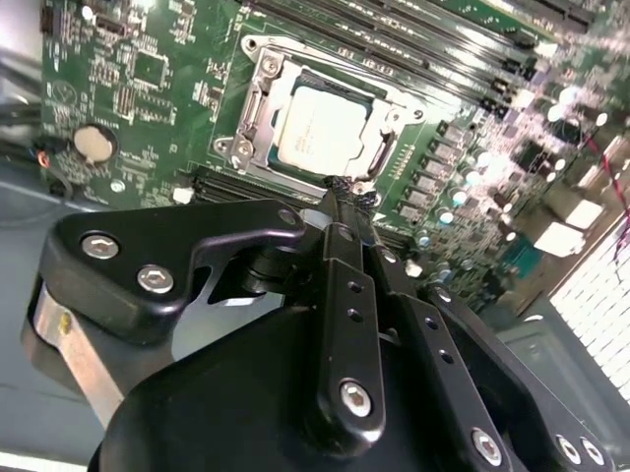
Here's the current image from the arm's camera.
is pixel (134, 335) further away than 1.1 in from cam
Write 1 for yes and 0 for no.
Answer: 1
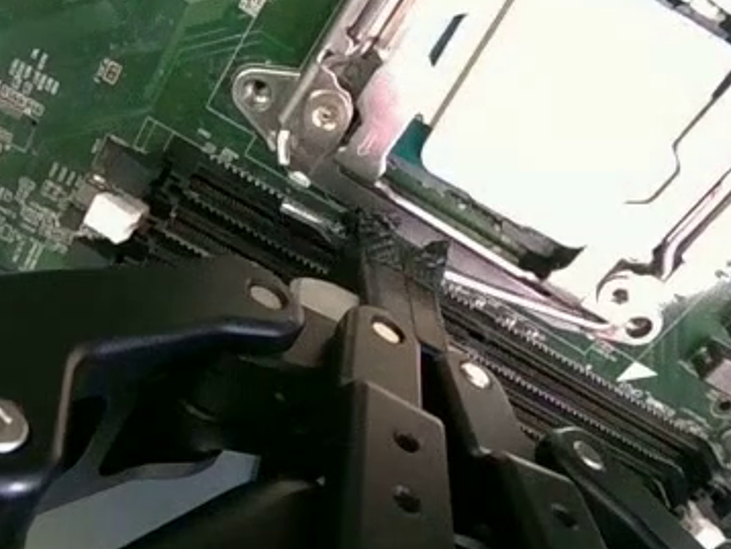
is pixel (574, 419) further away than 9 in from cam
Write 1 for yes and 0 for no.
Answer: 0
